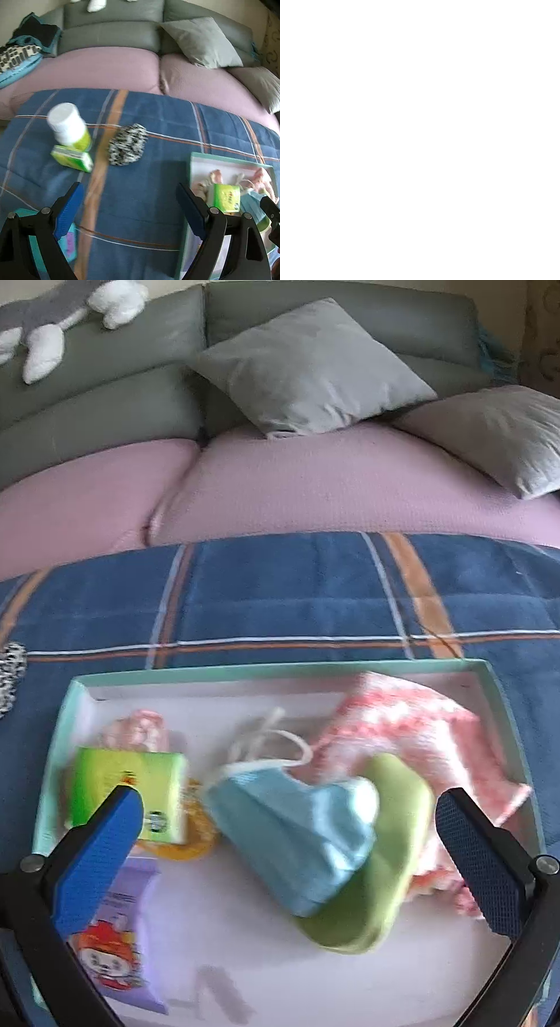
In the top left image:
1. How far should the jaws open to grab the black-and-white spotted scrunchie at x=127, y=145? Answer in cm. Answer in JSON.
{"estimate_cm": 6}
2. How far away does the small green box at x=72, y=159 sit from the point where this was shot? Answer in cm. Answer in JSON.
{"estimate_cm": 19}
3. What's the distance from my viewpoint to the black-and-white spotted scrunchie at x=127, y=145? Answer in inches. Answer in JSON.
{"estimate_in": 9}
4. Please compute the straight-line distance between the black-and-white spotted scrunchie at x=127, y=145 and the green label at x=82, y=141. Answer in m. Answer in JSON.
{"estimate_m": 0.08}
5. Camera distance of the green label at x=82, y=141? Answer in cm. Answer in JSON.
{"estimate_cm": 22}
